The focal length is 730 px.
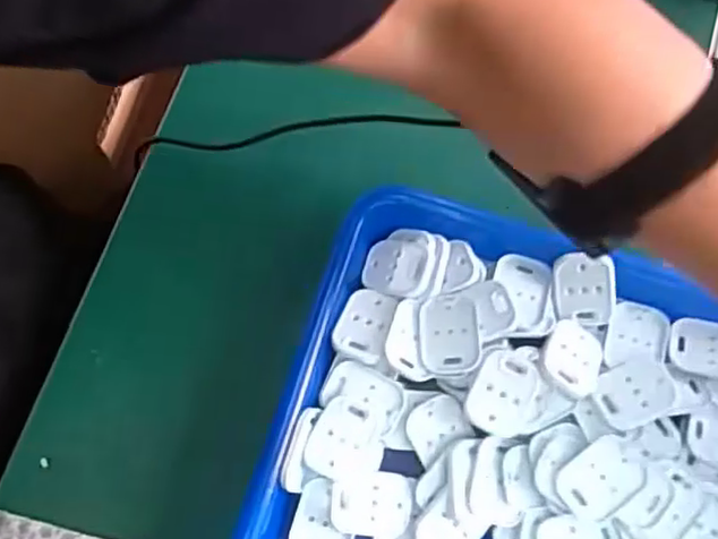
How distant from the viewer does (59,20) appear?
0.181 m

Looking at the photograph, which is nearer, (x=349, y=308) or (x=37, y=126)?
(x=349, y=308)

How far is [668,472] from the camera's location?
14.03 inches

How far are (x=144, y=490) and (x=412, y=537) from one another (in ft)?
0.539

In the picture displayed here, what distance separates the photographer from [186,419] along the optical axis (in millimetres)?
445

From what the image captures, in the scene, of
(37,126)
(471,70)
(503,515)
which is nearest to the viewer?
(471,70)

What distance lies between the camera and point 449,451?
1.199 ft

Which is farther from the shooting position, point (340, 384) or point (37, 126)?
point (37, 126)

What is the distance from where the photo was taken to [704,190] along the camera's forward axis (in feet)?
0.805

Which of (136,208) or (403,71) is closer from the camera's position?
(403,71)

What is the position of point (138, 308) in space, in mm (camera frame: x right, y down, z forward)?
(-133, 23, 442)

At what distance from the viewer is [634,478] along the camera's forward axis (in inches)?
13.71

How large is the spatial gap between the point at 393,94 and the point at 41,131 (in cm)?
24.3

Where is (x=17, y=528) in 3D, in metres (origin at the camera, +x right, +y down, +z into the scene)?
(-0.170, 0.128, 0.369)

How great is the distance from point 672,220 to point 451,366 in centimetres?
14.2

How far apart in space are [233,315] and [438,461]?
6.21 inches

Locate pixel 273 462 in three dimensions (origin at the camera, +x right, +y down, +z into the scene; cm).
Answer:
(-4.2, 9.5, 36.6)

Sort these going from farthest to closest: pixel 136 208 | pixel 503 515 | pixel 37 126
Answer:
pixel 37 126 → pixel 136 208 → pixel 503 515

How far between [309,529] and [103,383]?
160 mm

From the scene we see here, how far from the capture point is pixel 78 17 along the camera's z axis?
0.181m

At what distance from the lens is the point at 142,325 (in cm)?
44.4

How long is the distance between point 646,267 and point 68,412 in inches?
13.11

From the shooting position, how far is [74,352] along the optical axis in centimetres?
43.5
